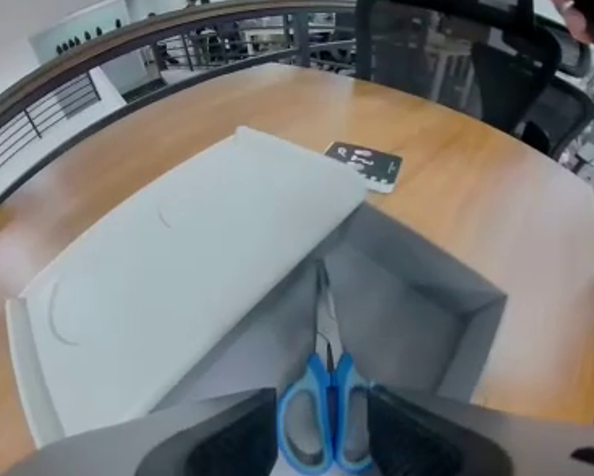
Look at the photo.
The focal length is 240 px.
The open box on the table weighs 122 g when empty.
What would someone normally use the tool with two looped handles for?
Cutting paper or similar materials
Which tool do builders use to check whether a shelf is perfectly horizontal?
A spirit level
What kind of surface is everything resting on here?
A light wooden tabletop
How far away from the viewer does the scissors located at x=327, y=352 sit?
15.2 cm
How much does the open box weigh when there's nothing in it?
The open box weighs 122 g when empty.
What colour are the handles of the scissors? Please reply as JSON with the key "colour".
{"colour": "blue"}
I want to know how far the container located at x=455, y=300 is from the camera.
16.0 cm
